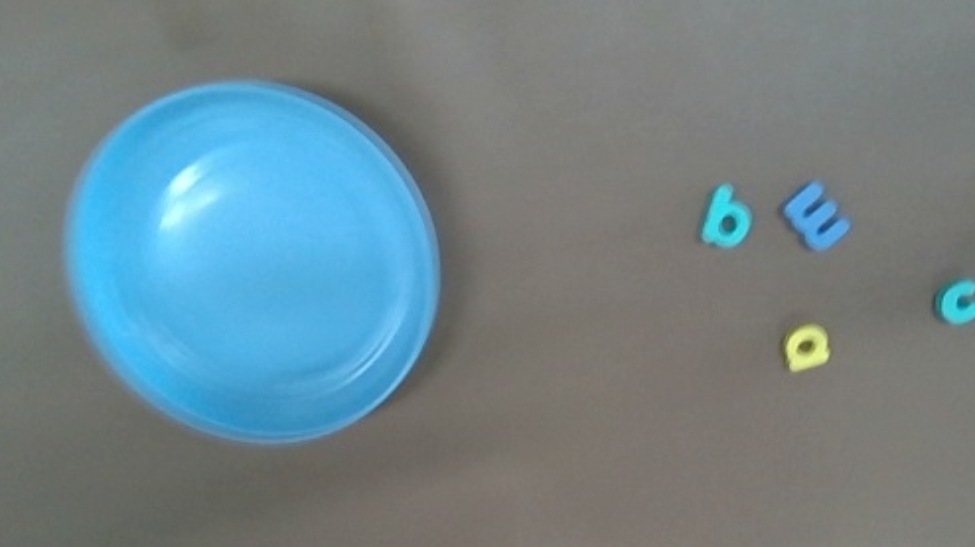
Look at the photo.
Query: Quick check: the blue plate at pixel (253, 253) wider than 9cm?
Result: yes
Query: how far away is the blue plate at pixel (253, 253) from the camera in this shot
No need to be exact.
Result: 43cm
